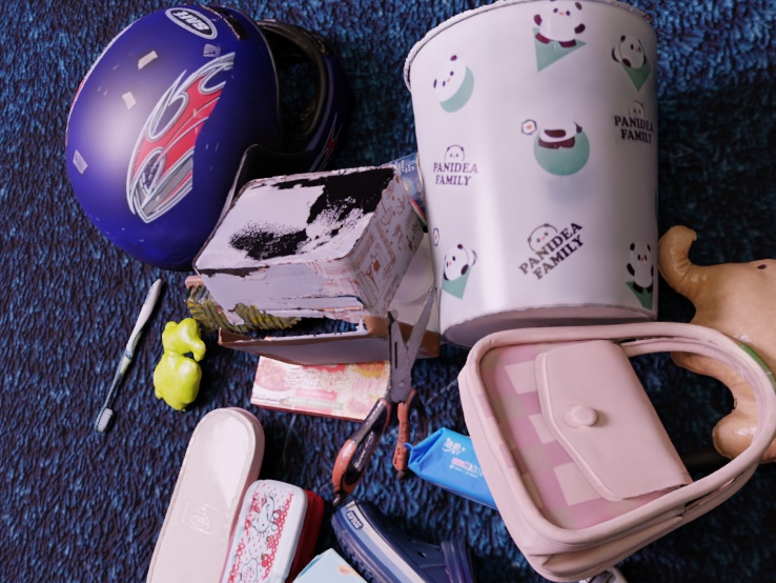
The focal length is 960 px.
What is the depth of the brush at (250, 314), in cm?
104.1
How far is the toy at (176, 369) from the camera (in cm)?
105.7
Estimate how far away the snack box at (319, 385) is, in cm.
99.6
